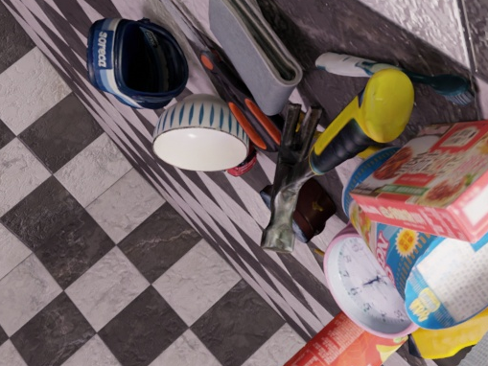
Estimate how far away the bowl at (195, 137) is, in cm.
107.8
